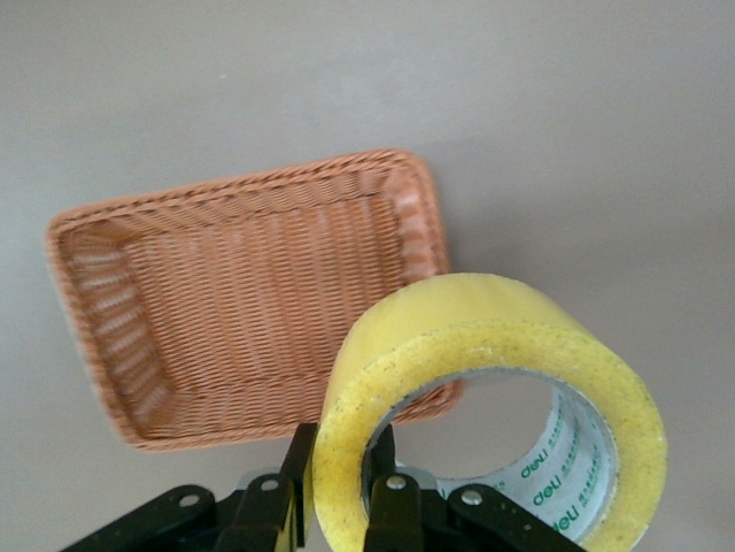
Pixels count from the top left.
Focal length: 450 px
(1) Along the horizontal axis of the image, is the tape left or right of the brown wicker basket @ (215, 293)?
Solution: Right.
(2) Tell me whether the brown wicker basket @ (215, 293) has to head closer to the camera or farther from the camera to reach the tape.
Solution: Closer.
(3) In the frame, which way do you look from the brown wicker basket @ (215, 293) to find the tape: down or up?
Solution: Down.
